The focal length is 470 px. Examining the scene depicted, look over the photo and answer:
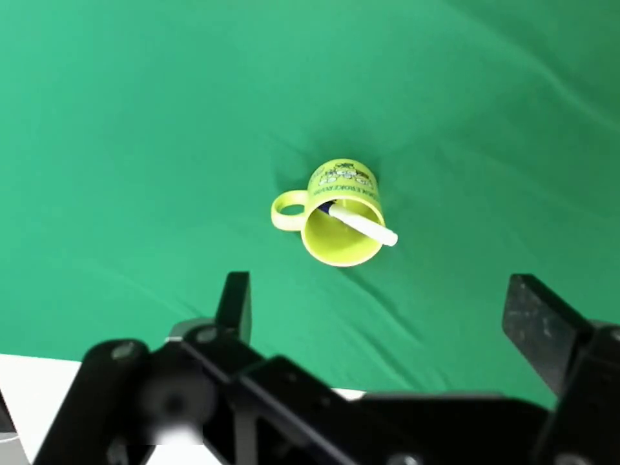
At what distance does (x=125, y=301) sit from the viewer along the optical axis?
0.684 metres

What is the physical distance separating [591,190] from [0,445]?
1974 millimetres

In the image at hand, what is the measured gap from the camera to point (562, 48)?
0.478 metres

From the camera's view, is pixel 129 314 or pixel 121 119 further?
pixel 129 314

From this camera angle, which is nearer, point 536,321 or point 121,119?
point 536,321

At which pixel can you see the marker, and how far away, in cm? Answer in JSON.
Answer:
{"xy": [363, 224], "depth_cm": 48.9}

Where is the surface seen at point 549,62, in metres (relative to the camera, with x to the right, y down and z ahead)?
(0.240, -0.170, 0.485)

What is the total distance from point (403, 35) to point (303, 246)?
0.901 feet

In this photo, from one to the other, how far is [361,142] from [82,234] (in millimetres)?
389

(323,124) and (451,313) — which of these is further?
(451,313)

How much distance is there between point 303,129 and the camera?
21.08 inches

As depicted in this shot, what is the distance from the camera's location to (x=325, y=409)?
8.3 centimetres

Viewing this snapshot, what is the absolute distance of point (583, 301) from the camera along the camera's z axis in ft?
2.084

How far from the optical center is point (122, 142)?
0.555 metres

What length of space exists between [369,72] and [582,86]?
0.217 metres

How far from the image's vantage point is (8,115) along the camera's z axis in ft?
1.791

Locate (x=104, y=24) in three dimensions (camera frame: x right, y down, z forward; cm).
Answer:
(-21.5, -21.7, 48.8)

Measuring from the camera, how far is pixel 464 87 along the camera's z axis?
1.645 ft

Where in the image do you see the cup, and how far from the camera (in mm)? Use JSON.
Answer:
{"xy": [338, 248], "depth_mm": 531}
